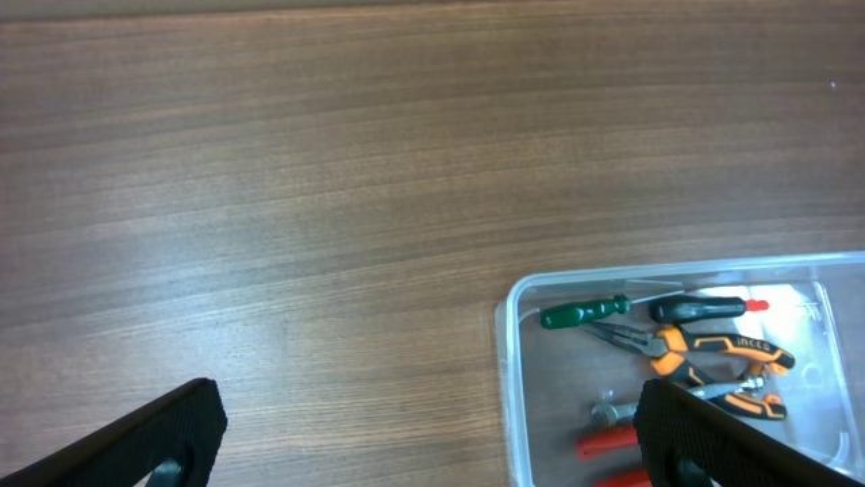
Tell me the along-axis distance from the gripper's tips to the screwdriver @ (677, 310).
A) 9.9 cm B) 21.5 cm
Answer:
B)
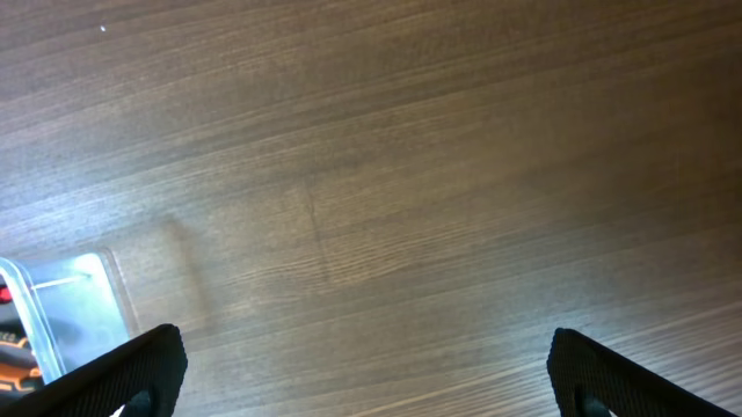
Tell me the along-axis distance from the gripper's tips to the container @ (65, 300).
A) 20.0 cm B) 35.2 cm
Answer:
A)
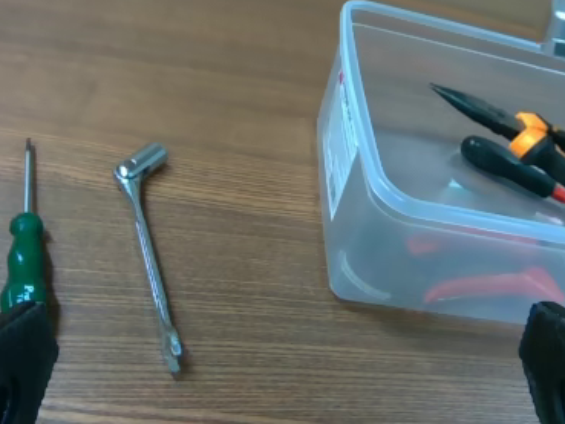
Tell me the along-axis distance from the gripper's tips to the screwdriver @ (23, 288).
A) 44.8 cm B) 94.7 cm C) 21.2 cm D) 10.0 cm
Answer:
D)
